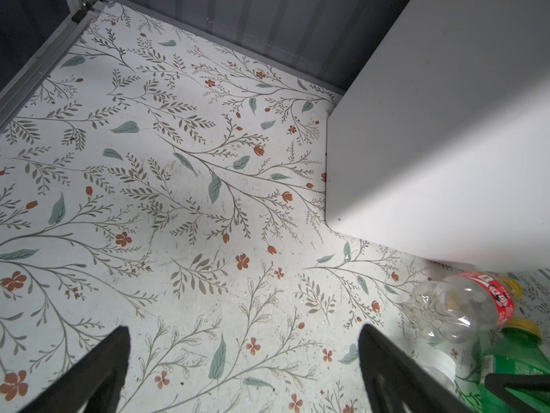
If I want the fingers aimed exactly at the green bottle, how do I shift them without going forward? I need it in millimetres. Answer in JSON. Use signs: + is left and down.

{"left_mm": -306, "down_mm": 168}

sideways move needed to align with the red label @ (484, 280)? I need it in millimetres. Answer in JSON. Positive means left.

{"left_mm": -289}

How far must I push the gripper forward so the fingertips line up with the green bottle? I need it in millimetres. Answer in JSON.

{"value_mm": 96}

